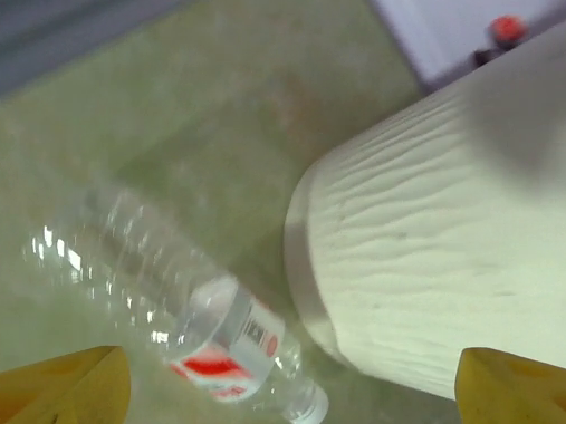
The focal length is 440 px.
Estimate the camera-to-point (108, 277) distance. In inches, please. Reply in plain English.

From the lens, point (108, 277) is about 11.4 inches away.

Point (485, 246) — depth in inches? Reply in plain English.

From the viewpoint of this photo, point (485, 246) is 8.2 inches away.

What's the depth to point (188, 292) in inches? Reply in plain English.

The distance between the lens and point (188, 292) is 11.1 inches.

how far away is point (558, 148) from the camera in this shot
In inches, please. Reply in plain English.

Looking through the camera, point (558, 148) is about 7.2 inches away.

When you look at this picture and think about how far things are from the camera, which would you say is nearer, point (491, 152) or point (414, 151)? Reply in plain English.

Of point (491, 152) and point (414, 151), the one in front from the camera's view is point (491, 152).

